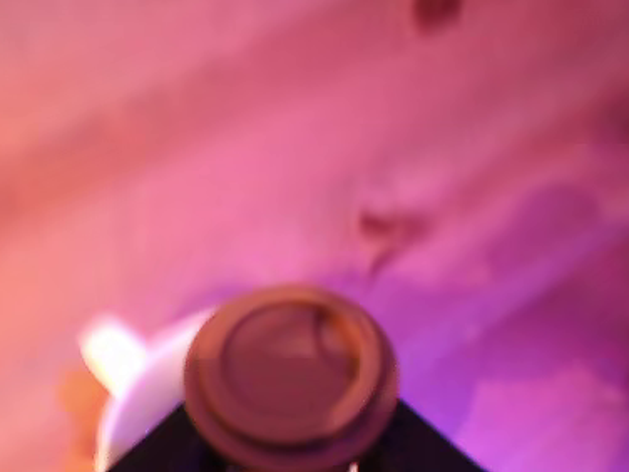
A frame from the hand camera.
Order the brown coffee capsule at <290, 384> and the point at <497, 253> by distance to the camera: which is closest? Answer: The brown coffee capsule at <290, 384>
Tell me how far into the scene the point at <263, 395> sits, measured from the camera. Answer: 0.105 metres
Quick one: depth of the coffee cup at <138, 400>? Answer: 0.224 metres
How far apart, point to point, are the coffee cup at <138, 400> and the point at <263, 395>? Answer: 0.131 metres
What's the range from the camera to the point at <574, 271>? Answer: 0.341 metres
What is the distance between the camera and the point at <179, 225>? Answer: 0.332 metres
Taking depth into account, what's the distance between the brown coffee capsule at <290, 384> and the point at <179, 225>? Answer: 0.235 metres
Let me know the depth of the point at <27, 467>. Answer: 0.280 metres
